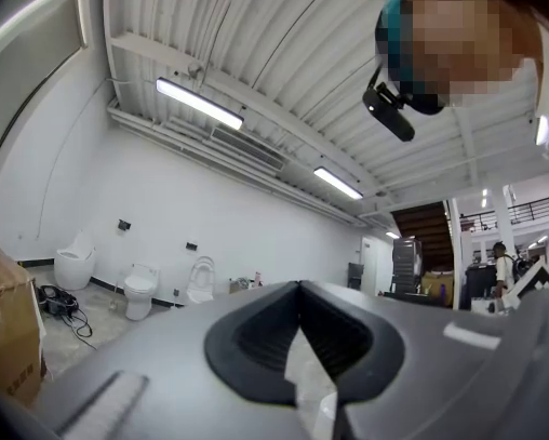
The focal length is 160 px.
**Question:** depth from camera for the spot at pixel (333, 240)
Report lengths in feet.
**Answer:** approximately 13.3 feet

**Question:** Compute the depth of the spot at pixel (268, 252) in camera coordinates. Report lengths in feet.
**Answer:** approximately 10.4 feet

**Question:** Quick one: depth of the spot at pixel (151, 196)? Report lengths in feet.
**Answer:** approximately 7.7 feet

**Question:** Does the spot at pixel (298, 344) or the spot at pixel (201, 203) sit farther from the camera?
**Answer:** the spot at pixel (201, 203)

